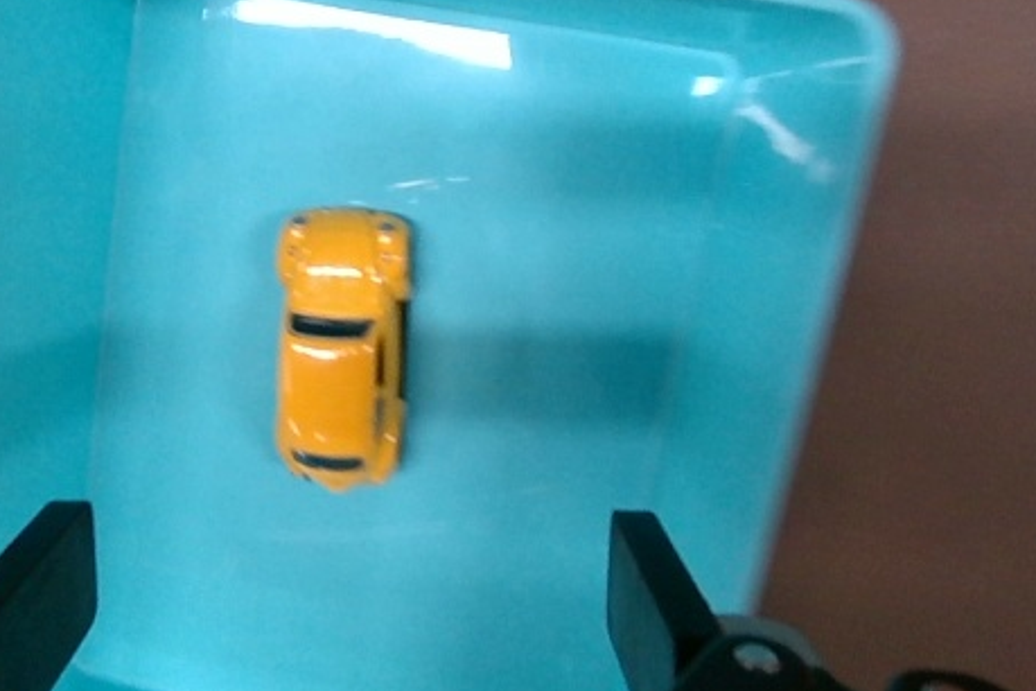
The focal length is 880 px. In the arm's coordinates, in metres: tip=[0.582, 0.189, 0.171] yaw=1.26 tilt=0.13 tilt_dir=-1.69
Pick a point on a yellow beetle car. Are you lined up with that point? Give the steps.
Yellow beetle car: pixel (344, 258)
Spot straight below the gripper: (441, 339)
Offset right in the picture ≈ -0.030 m
Offset up in the picture ≈ 0.035 m
Picture right, in the arm's axes = (cos(yaw), sin(yaw)) = (cos(1.26), sin(1.26)) = (0.306, 0.952)
Picture up, in the arm's axes = (-sin(yaw), cos(yaw)) = (-0.952, 0.306)
Move = offset right × picture right + offset up × picture up = -0.030 × (0.306, 0.952) + 0.035 × (-0.952, 0.306) = (-0.043, -0.018) m
New position = tip + move = (0.582, 0.189) + (-0.043, -0.018) = (0.539, 0.171) m
Length of the move = √((-0.043)² + (-0.018)²) = 0.047 m
Lined up (within 0.02 m)? 0.047 ≥ 0.02, so no
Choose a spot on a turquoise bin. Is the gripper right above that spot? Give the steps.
Turquoise bin: pixel (619, 150)
Spot straight below the gripper: (441, 339)
Offset right in the picture ≈ 0.067 m
Offset up in the picture ≈ 0.071 m
Picture right, in the arm's axes = (cos(yaw), sin(yaw)) = (cos(1.26), sin(1.26)) = (0.306, 0.952)
Picture up, in the arm's axes = (-sin(yaw), cos(yaw)) = (-0.952, 0.306)
Move = offset right × picture right + offset up × picture up = 0.067 × (0.306, 0.952) + 0.071 × (-0.952, 0.306) = (-0.047, 0.086) m
New position = tip + move = (0.582, 0.189) + (-0.047, 0.086) = (0.535, 0.275) m
Length of the move = √((-0.047)² + 0.086²) = 0.098 m
Lined up (within 0.02 m)? 0.098 ≥ 0.02, so no
